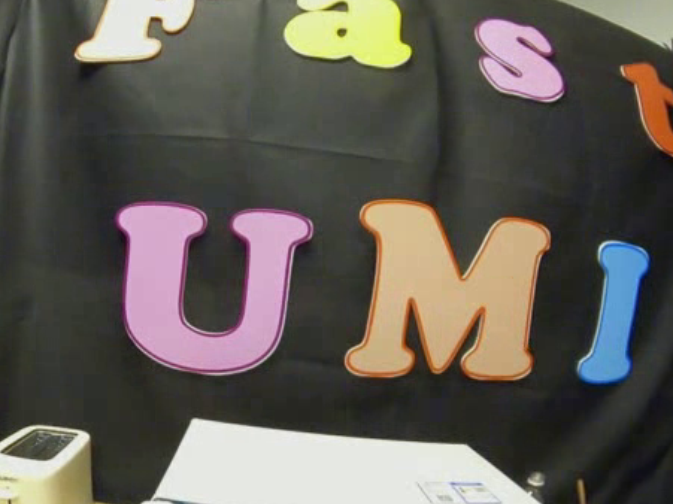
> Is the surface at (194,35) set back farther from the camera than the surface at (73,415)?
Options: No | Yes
Yes
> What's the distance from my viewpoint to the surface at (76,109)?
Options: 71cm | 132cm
71cm
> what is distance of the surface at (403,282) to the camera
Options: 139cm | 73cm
73cm
